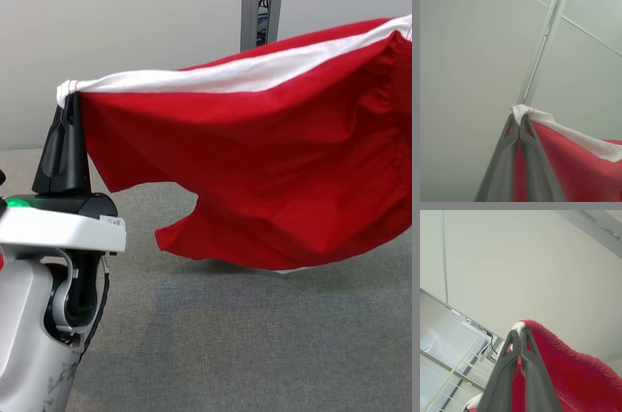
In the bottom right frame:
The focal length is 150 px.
From where this photo was taken, how far away is pixel (454, 296)? Roughly is fine. Don't use digits. One thousand one hundred twenty-five millimetres
From where this photo was taken, how far away is pixel (576, 238)? Roughly is fine. Don't use digits. Five hundred seventeen millimetres
From where this photo was taken, how far away is pixel (496, 312)? Roughly is fine. Don't use digits. One thousand fourteen millimetres
From where this photo was taken, how far away is pixel (500, 247)? Roughly is fine. Don't use digits. Six hundred seventy-one millimetres
From where this photo was taken, how far away is pixel (477, 300)? Roughly is fine. Don't use digits. One thousand twenty-four millimetres
From where this photo was taken, how far away is pixel (492, 321)? Roughly is fine. Don't use digits. One thousand one hundred three millimetres
